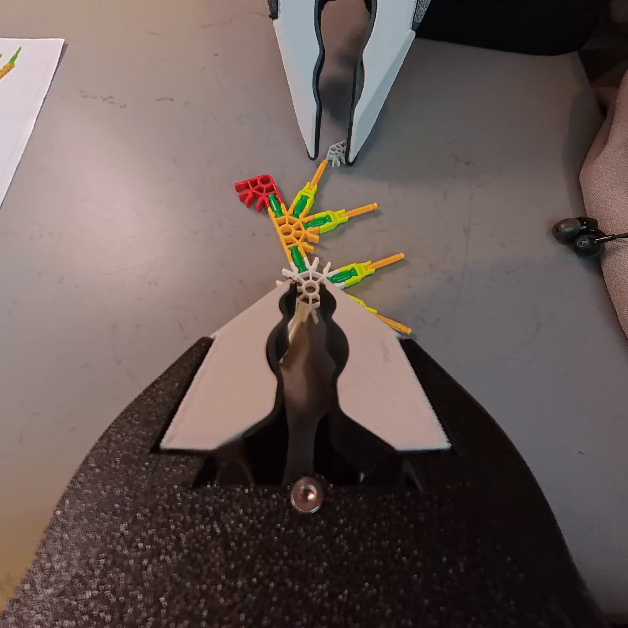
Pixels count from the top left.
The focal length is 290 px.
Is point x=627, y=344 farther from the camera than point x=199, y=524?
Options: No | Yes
Yes

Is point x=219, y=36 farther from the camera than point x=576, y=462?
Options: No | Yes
Yes

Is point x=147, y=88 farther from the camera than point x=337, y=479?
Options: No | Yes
Yes

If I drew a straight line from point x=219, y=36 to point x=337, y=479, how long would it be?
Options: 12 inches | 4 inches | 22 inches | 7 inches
12 inches

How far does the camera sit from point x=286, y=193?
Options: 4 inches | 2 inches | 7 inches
7 inches

